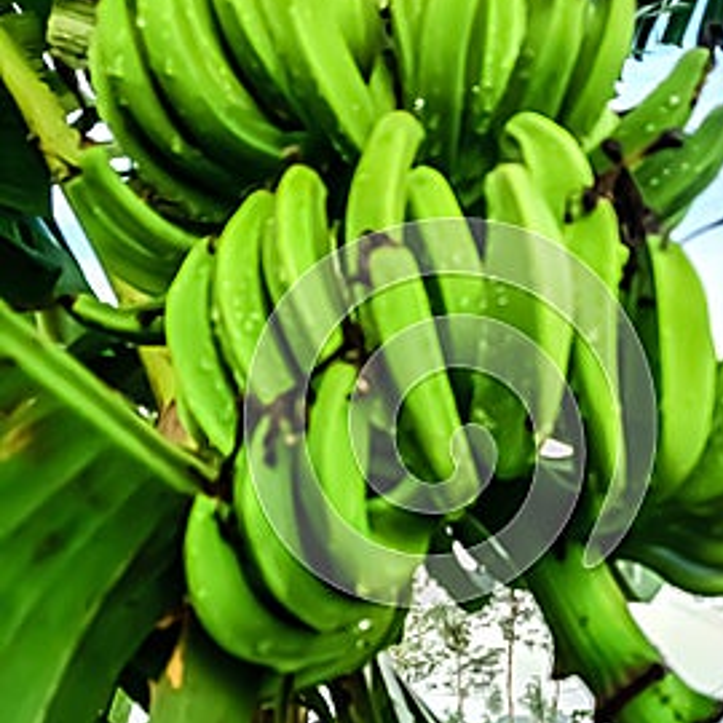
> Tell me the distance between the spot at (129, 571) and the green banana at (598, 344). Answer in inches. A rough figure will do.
11 inches.
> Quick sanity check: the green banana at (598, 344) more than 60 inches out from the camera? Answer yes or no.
No.
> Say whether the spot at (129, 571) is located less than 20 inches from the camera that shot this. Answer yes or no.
No.
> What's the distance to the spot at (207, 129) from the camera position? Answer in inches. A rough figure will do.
43 inches.
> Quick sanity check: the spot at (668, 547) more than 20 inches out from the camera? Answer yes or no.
Yes.
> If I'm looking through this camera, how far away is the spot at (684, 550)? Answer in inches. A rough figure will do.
39 inches.
